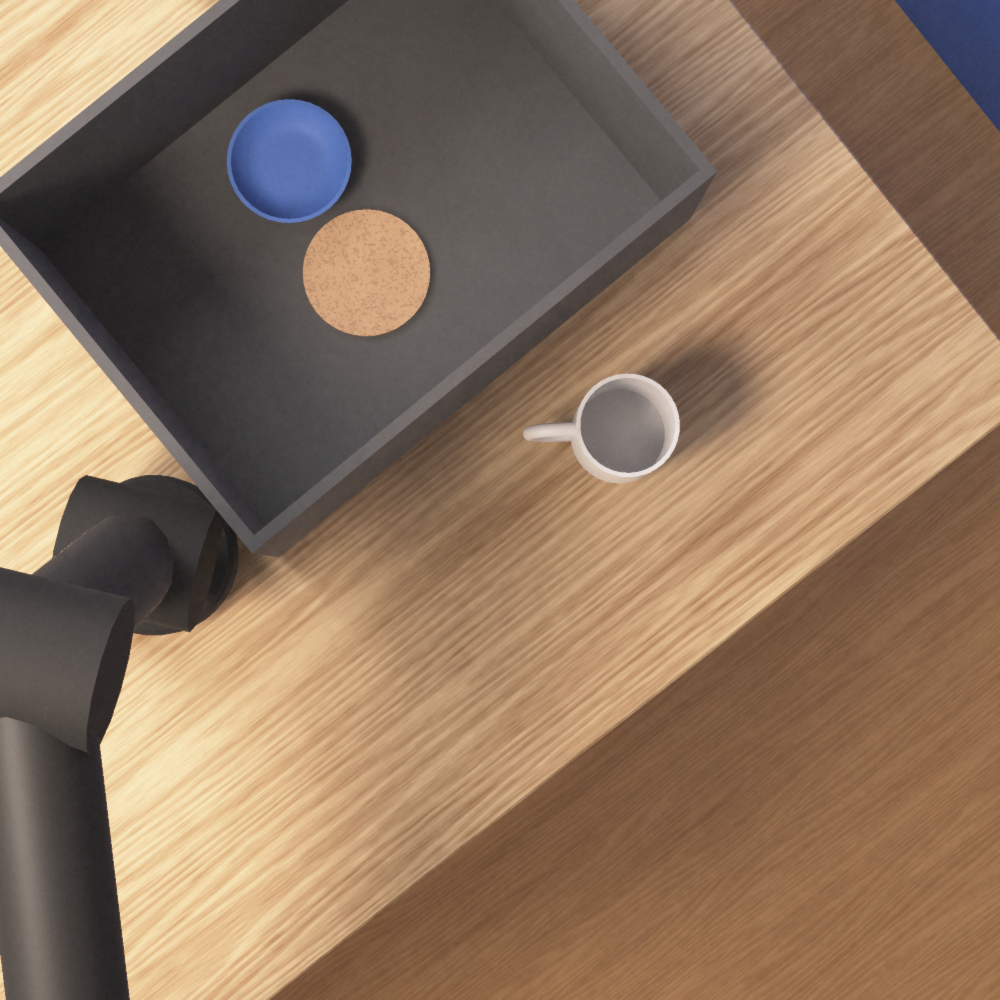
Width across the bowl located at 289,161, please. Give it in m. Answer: 0.09
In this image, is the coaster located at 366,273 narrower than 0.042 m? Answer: no
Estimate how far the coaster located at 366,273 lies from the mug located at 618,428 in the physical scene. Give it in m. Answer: 0.22
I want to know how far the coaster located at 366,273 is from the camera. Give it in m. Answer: 1.46
